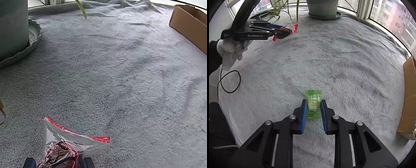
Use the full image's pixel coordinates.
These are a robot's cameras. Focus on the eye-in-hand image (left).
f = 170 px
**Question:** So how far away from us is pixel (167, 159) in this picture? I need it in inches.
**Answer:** 6.1 inches

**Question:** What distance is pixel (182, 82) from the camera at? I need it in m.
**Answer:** 0.250 meters

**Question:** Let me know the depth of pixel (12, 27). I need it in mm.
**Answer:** 182 millimeters

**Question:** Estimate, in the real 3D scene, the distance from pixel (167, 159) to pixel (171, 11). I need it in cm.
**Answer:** 53.3 centimeters

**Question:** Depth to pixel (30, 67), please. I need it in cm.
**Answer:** 20.8 centimeters

